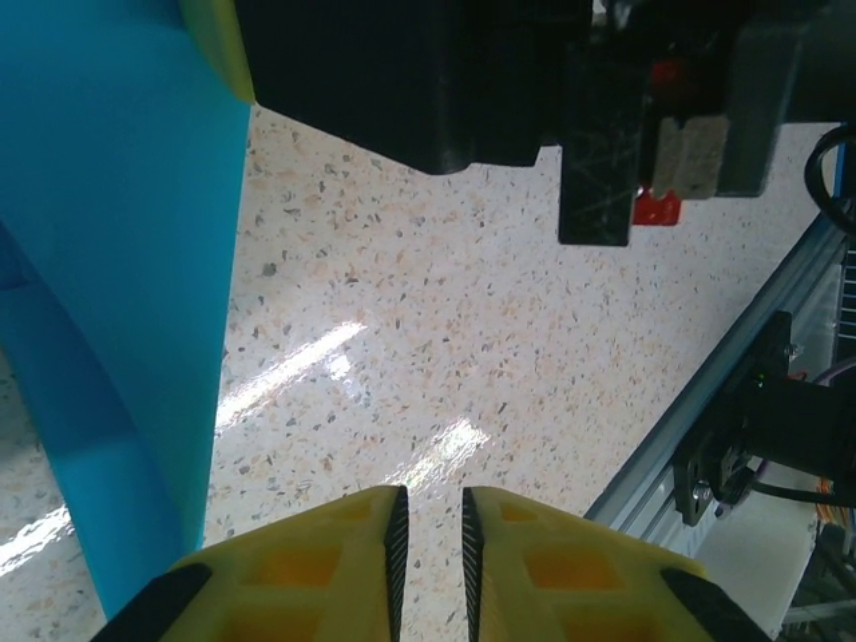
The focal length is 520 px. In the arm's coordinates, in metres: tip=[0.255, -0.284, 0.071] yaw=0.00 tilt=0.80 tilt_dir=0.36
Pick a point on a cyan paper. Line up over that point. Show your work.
Cyan paper: at (109, 268)
Going straight down, the gripper lands at: (275, 414)
Offset right in the image: about -0.034 m
Offset up in the image: about 0.042 m
Image right, in the arm's axes = (cos(yaw), sin(yaw)) = (cos(0.00), sin(0.00)) = (1.000, 0.000)
Image up, in the arm's axes = (-sin(yaw), cos(yaw)) = (0.000, 1.000)
Move = offset right * image right + offset up * image up = -0.034 * (1.000, 0.000) + 0.042 * (0.000, 1.000) = (-0.034, 0.042) m
Goal = tip + move = (0.255, -0.284) + (-0.034, 0.042) = (0.221, -0.242) m
Distance to move = sqrt((-0.034)^2 + 0.042^2) = 0.054 m
Already lined up (within 0.02 m)? 0.054 >= 0.02, so no
